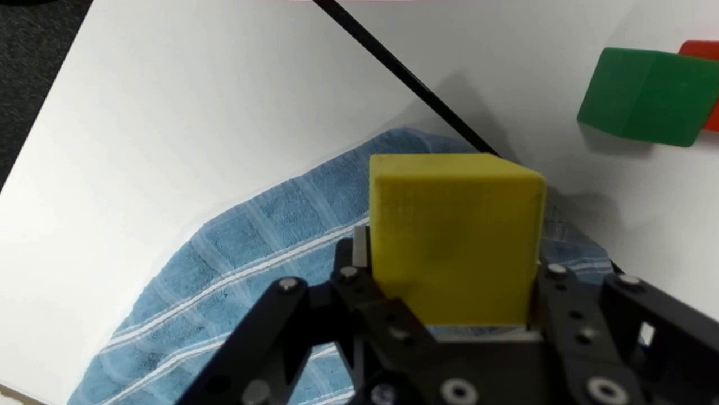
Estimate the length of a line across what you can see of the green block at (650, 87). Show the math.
True span ~ 5.1 cm
Opposite edges: (642, 140), (657, 51)
Apparent span = sqrt((657 - 642)**2 + (140 - 51)**2) = 90 px
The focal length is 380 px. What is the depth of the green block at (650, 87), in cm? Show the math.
Depth = focal length * true span / apparent span = 380 * 5.1 / 90 = 21.5 cm
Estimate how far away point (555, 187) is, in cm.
30.1
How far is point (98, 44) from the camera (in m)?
0.258
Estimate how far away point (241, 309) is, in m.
0.346
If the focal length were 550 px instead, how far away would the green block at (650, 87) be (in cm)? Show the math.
Depth = focal length * true span / apparent span = 550 * 5.1 / 90 = 31.2 cm
